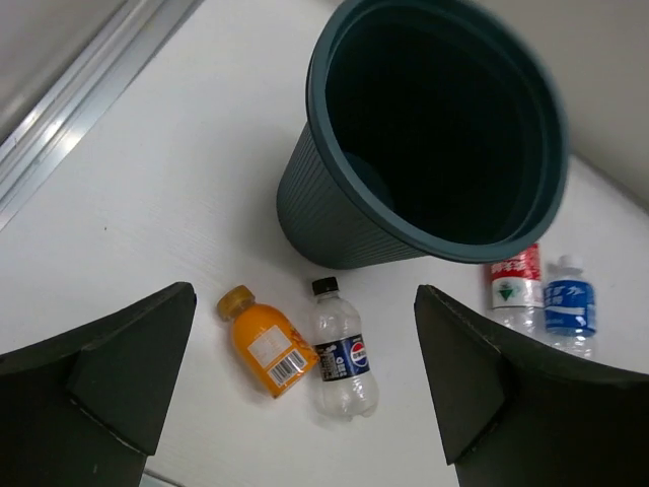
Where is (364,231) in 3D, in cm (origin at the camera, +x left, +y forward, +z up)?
(-3.9, 32.5, 1.3)

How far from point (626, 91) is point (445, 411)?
0.69 metres

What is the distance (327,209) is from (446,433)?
0.24 m

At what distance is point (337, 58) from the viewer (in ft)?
1.05

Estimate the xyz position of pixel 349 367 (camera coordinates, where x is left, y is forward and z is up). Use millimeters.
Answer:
(-35, 423, -128)

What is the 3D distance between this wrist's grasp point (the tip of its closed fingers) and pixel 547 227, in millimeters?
239

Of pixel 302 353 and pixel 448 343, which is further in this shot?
pixel 302 353

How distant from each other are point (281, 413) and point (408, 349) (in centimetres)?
18.0

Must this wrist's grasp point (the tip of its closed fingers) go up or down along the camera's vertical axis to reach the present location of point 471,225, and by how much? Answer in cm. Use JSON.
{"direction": "up", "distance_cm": 3.7}

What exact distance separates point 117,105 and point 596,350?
0.76 meters

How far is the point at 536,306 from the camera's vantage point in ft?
1.71

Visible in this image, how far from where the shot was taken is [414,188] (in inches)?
19.48

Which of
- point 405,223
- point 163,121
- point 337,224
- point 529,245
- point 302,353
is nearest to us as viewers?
point 405,223

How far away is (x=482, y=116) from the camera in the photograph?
393mm

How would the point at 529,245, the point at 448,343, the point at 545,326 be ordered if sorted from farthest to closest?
1. the point at 545,326
2. the point at 529,245
3. the point at 448,343

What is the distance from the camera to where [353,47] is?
1.114 ft

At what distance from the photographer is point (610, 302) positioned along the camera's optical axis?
2.134ft

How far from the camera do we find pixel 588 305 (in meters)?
0.55

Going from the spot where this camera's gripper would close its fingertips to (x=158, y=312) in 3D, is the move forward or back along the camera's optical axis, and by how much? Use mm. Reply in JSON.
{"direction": "back", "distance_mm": 31}

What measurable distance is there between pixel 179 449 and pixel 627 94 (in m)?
0.77

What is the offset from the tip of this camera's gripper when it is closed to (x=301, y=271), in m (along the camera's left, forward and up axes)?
(0.013, 0.340, -0.013)

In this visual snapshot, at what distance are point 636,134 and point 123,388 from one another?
81.0cm

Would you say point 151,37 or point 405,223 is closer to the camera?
point 405,223

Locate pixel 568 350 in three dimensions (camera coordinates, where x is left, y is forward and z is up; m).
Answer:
(-0.355, 0.556, -0.145)

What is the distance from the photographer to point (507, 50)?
34.5 centimetres

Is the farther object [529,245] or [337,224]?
[337,224]

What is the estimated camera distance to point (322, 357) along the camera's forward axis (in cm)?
43.2
